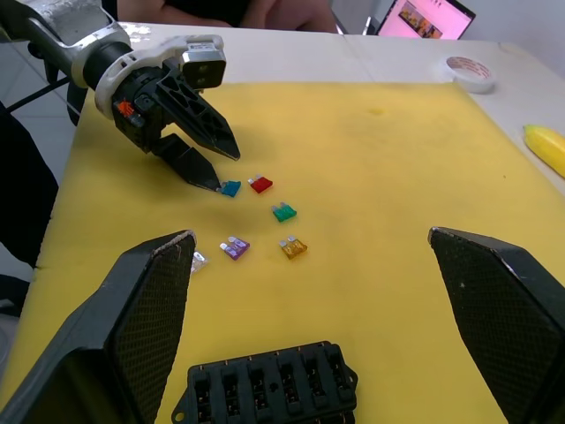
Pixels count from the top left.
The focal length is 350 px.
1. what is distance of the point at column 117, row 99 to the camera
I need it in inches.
Depth: 10.8 in.
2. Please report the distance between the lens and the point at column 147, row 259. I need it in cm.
Looks like 7.4 cm.
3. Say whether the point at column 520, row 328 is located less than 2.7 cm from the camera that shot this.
no
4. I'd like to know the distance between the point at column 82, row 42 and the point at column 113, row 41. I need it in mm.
Around 24 mm.
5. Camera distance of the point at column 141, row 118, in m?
Around 0.274 m.
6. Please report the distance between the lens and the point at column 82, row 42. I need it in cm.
28.2 cm.
